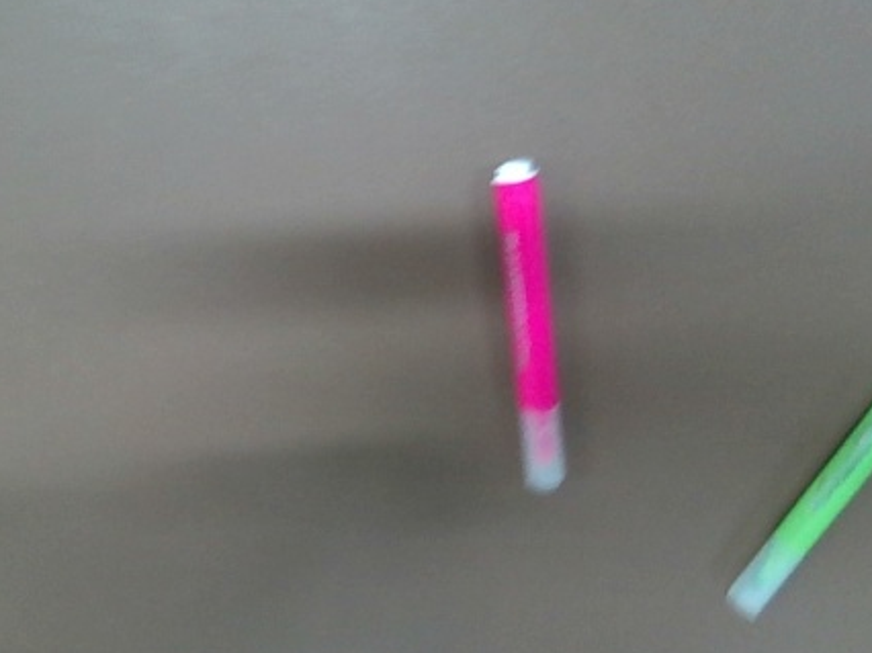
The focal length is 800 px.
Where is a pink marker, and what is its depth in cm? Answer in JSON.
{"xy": [514, 187], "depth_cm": 29.2}
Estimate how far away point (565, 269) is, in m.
0.308
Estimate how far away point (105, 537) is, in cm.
34.5
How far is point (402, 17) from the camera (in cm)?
27.3
